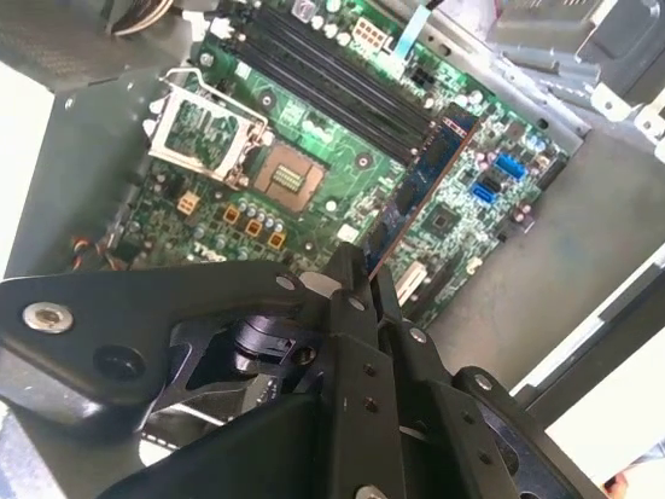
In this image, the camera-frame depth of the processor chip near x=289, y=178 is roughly 33.6cm.
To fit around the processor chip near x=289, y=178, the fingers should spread 4.0cm.
